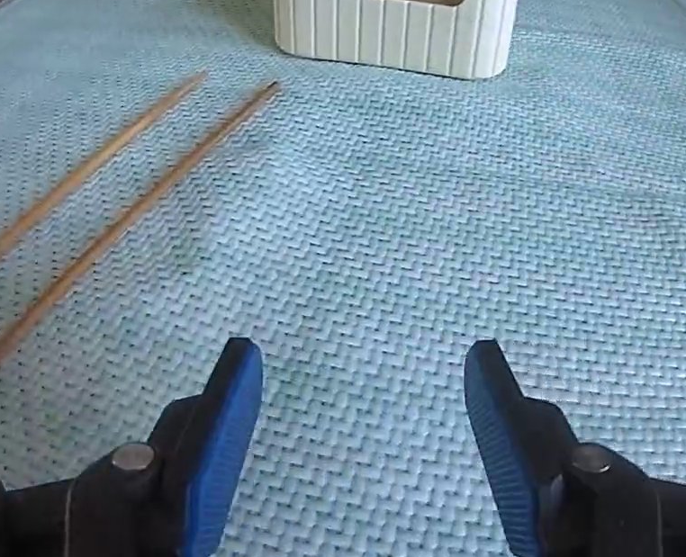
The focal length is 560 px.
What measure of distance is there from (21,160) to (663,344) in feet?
1.094

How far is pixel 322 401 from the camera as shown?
18.2cm

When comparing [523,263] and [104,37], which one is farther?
[104,37]

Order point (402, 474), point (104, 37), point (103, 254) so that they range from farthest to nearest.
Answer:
point (104, 37), point (103, 254), point (402, 474)

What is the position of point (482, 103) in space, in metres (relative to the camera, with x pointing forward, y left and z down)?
(0.304, -0.082, -0.101)

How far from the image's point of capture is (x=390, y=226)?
240 millimetres

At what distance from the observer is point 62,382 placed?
17.8cm

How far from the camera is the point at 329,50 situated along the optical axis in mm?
340

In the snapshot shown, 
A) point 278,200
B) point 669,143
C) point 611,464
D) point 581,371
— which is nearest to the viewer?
point 611,464

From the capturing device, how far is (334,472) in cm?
16.4

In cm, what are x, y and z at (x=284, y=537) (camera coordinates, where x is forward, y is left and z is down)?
(14.9, 1.7, 7.6)

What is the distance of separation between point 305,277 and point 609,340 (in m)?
0.122

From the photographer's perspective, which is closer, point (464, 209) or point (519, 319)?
point (519, 319)

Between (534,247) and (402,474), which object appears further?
(534,247)

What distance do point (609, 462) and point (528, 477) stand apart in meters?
0.013

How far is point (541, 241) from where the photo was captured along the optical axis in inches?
9.21

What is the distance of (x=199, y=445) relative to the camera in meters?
0.082

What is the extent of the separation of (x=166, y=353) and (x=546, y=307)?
0.477ft

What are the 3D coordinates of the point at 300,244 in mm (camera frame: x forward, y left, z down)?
(232, 18, -14)

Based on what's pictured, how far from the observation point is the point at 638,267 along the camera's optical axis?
22.2cm

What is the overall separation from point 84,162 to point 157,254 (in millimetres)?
88

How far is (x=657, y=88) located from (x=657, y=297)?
22.1 cm

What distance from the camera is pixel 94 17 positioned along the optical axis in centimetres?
41.9
